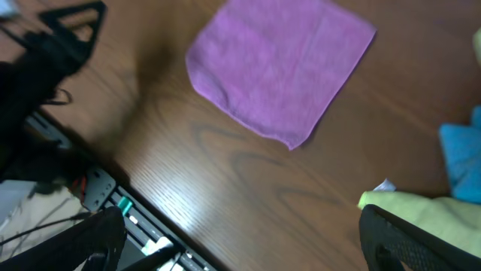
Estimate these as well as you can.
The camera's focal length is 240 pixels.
Q1. Should the gripper move down or up in the image if it needs to close in on the purple cloth @ 274,53?
A1. Up.

Q2. Considering only the image's vertical axis, to reach the light green cloth @ 446,217, which way does the purple cloth @ 274,53 need to move?
A2. Down.

Q3. To bring the purple cloth @ 274,53 to the light green cloth @ 446,217, is the motion to the right or to the left in the image?
A3. Right.

